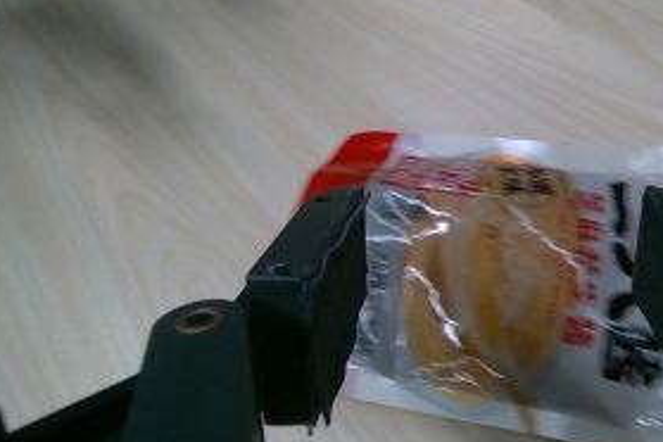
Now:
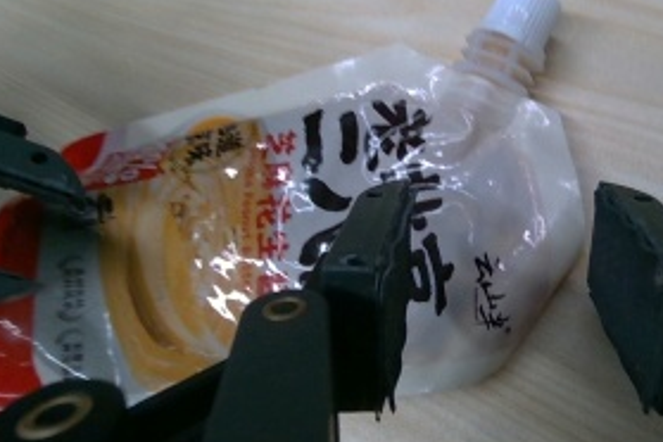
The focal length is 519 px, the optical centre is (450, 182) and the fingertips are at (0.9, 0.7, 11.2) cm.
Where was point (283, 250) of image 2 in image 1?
[591, 300]
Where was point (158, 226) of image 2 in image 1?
[467, 240]
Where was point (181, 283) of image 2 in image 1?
[486, 299]
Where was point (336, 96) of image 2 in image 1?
[638, 174]
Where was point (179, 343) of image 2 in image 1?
[473, 351]
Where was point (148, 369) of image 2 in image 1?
[435, 367]
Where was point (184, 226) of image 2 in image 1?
[494, 249]
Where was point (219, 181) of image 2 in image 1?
[535, 219]
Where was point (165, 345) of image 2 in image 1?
[458, 349]
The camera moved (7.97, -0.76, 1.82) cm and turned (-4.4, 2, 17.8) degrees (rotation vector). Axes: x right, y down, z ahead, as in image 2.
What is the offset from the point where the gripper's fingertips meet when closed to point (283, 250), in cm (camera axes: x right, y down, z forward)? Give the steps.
In image 1: (591, 300)
Lens distortion: small
Without the rotation = (591, 300) rotated by (4.4, -2, -17.8) degrees = (593, 214)
Shift in x = 593 - 283 = 310 px
Pixels from centre = 593 - 450 = 143 px
Depth = (focal length * move right - pixels from centre * move ahead) / shift = (519 * 7.97 - 143 * 1.82) / 310 = (4136.43 - 260.26) / 310 = 3876.17 / 310 = 12.5 cm
Right of the camera = (x - centre x) * depth / focal length = (283 - 450) * 12.5 / 519 = -4.0 cm
Down from the camera = (y - centre y) * depth / focal length = (250 - 182) * 12.5 / 519 = 1.6 cm
Offset = (right, down, depth) - fingertips = (-4.0, 1.6, 12.5) - (0.9, 0.7, 11.2) = (-4.9, 0.9, 1.3) cm
If I closed now, would that point be between the fingertips? maybe
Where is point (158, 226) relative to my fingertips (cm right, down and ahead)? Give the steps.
In image 1: (467, 240)
Lens distortion: small
Without the rotation = (467, 240) rotated by (4.4, -2, -17.8) degrees = (460, 195)
Shift in x = 460 - 158 = 302 px
Pixels from centre = 460 - 450 = 10 px
Depth = (focal length * move right - pixels from centre * move ahead) / shift = (519 * 7.97 - 10 * 1.82) / 302 = (4136.43 - 18.2) / 302 = 4118.23 / 302 = 13.6 cm
Right of the camera = (x - centre x) * depth / focal length = (158 - 450) * 13.6 / 519 = -7.7 cm
Down from the camera = (y - centre y) * depth / focal length = (226 - 182) * 13.6 / 519 = 1.2 cm
Offset = (right, down, depth) - fingertips = (-7.7, 1.2, 13.6) - (0.9, 0.7, 11.2) = (-8.6, 0.5, 2.4) cm
If I closed now, would that point be between the fingertips? no
